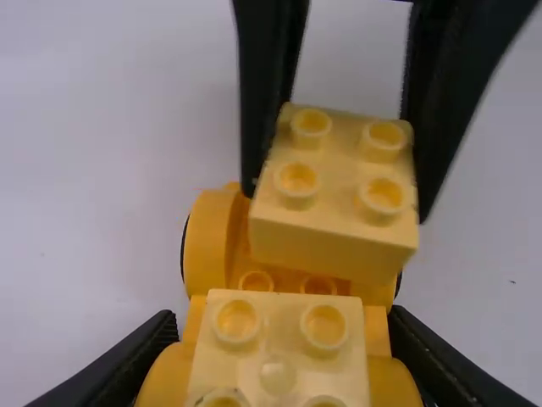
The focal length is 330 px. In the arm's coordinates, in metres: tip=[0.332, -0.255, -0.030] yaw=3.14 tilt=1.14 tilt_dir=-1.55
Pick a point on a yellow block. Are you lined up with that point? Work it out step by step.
Yellow block: at (334, 214)
Going straight down, the gripper lands at: (279, 326)
Error right in the picture ≈ 0.014 m
Error up in the picture ≈ 0.006 m
Picture right, in the arm's axes = (cos(yaw), sin(yaw)) = (cos(3.14), sin(3.14)) = (-1.000, 0.002)
Picture up, in the arm's axes = (-sin(yaw), cos(yaw)) = (-0.002, -1.000)
Move = error right × picture right + error up × picture up = 0.014 × (-1.000, 0.002) + 0.006 × (-0.002, -1.000) = (-0.014, -0.006) m
New position = tip + move = (0.332, -0.255) + (-0.014, -0.006) = (0.318, -0.261) m
Distance to move = √((-0.014)² + (-0.006)²) = 0.015 m
Lined up (within 0.02 m)? 0.015 < 0.02, so yes
